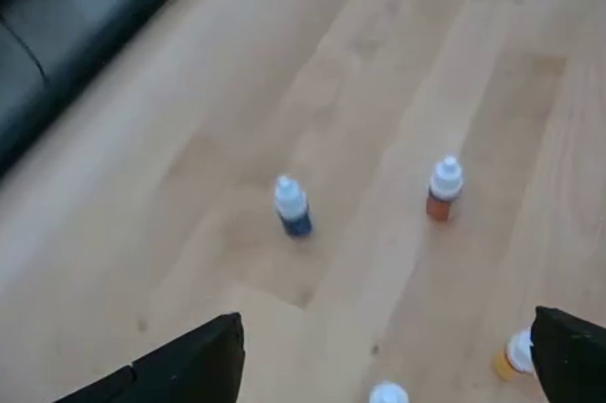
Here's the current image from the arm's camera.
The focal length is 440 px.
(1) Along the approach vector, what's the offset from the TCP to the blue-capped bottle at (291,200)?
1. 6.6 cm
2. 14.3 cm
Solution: 2
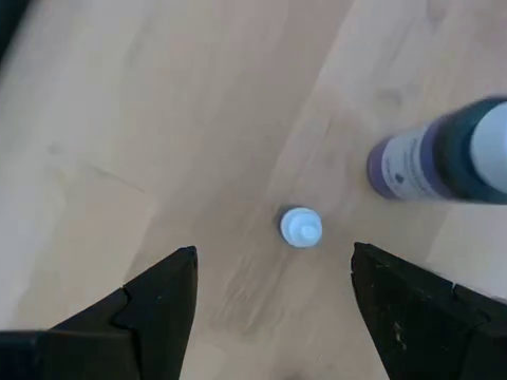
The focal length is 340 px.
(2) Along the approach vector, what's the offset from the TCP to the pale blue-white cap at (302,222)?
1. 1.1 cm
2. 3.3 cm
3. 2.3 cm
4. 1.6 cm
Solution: 2
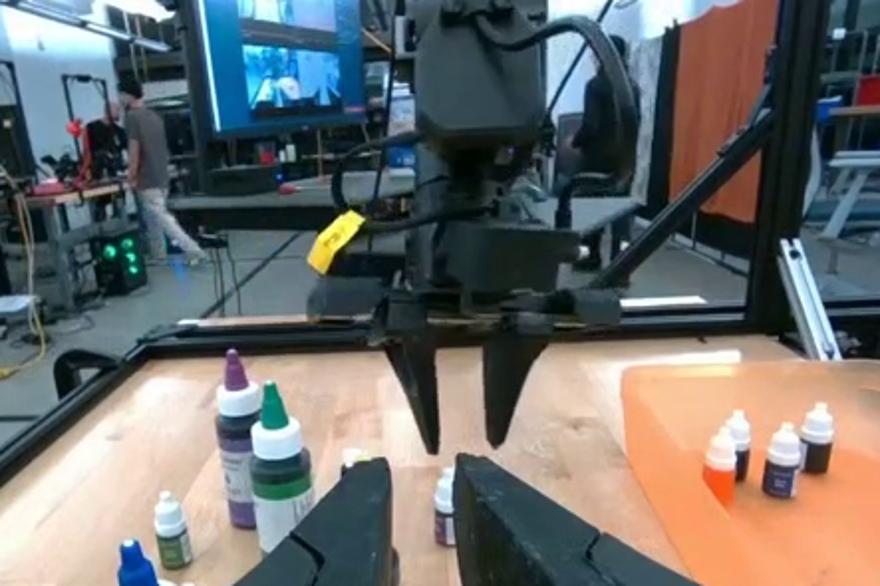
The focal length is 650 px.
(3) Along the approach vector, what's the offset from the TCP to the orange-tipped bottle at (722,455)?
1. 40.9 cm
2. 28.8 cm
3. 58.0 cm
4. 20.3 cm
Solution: 2
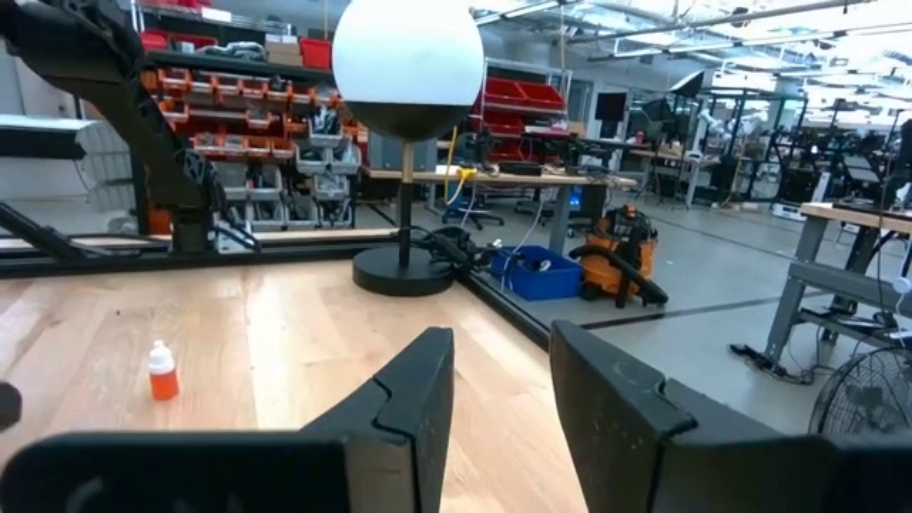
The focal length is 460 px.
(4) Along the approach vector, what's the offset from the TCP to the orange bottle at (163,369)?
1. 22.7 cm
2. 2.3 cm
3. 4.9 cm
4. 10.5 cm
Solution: 1
